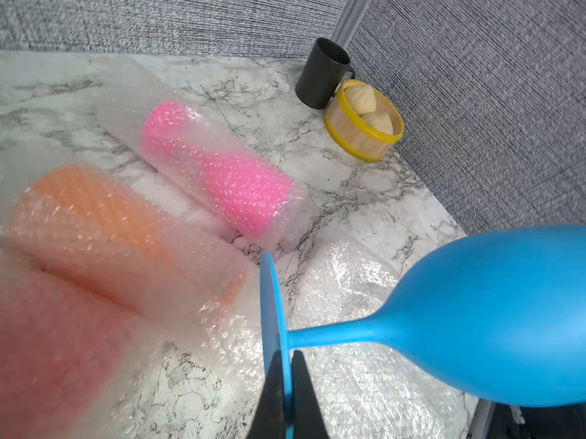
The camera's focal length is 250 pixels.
pixel (290, 396) depth from viewpoint (inches):
3
less depth (pixel (153, 249) vs pixel (111, 130)):
pixel (153, 249)
far object pixel (297, 367) vs pixel (273, 218):
pixel (273, 218)
pixel (152, 118) camera distance (inches):
10
sensor-to-pixel (58, 152) distance (inches):
10
distance pixel (58, 152) to pixel (153, 249) (inches):
7
